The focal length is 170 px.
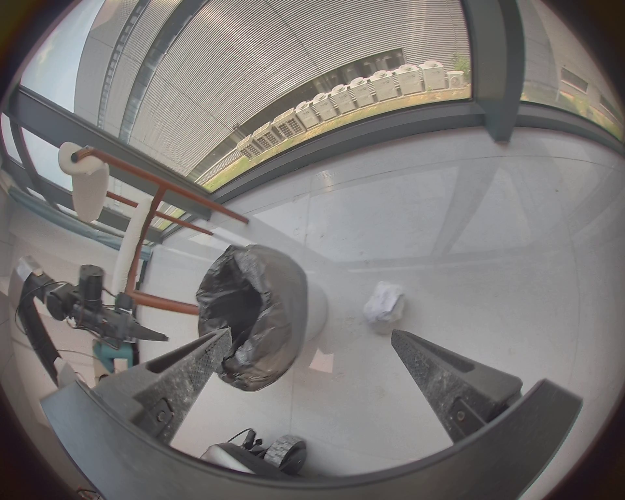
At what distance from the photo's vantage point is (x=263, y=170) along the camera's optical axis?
2.312 feet

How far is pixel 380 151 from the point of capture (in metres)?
0.472

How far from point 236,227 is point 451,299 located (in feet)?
2.681

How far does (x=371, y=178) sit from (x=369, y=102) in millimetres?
267

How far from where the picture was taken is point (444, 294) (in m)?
0.277

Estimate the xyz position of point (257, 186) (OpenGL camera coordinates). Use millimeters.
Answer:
(-265, 312, -772)

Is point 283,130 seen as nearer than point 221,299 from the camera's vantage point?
No

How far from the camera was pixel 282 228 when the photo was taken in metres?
0.587

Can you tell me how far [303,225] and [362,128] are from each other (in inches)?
15.22

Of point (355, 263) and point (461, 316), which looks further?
point (355, 263)

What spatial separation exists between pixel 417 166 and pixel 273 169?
0.546 meters

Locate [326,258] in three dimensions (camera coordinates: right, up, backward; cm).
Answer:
(4.1, -2.4, -46.5)

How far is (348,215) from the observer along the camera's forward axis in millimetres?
467

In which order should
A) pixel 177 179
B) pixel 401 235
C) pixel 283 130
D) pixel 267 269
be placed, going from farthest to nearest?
pixel 177 179
pixel 283 130
pixel 401 235
pixel 267 269

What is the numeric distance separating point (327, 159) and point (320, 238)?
31.8 cm

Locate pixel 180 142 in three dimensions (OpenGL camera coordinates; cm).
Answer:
(-61.3, 50.2, -57.7)

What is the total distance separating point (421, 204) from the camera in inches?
14.25

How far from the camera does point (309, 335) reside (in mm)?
391

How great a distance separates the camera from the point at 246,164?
0.741m

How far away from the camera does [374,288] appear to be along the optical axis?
369 millimetres

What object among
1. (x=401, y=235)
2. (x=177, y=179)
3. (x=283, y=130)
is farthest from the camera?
(x=177, y=179)

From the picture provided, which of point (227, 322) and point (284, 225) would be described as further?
point (284, 225)

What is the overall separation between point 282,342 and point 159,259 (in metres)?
2.124
